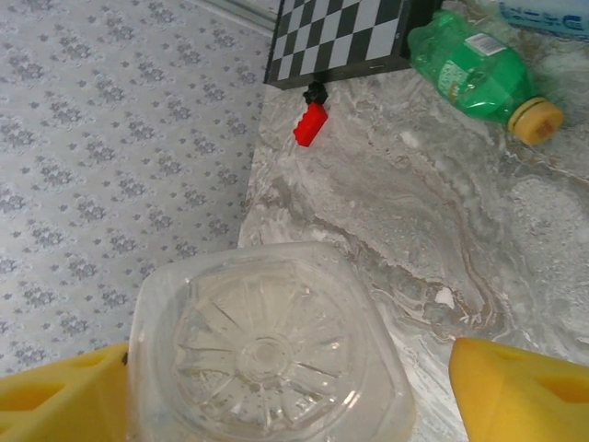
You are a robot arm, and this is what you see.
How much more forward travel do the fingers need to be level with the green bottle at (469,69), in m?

Still 0.238 meters.

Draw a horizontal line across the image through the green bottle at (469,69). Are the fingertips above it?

No.

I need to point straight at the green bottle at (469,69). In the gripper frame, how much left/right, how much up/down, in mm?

Go 139 millimeters right and 60 millimeters up.

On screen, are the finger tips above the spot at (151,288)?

No.

